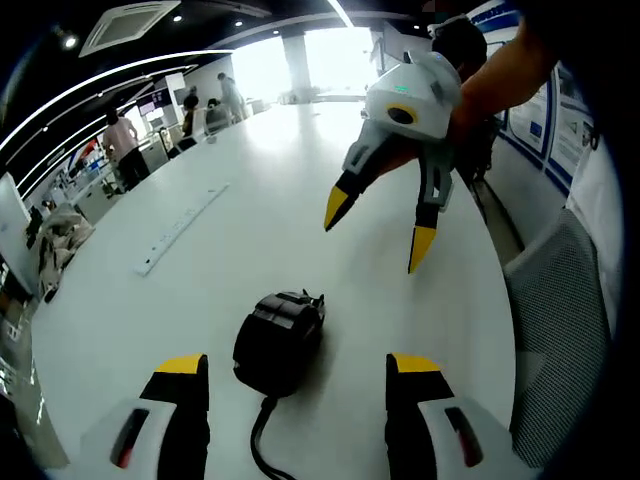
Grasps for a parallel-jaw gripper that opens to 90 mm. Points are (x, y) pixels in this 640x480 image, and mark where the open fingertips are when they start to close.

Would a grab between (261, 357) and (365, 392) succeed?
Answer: No

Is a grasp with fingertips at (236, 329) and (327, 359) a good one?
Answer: Yes

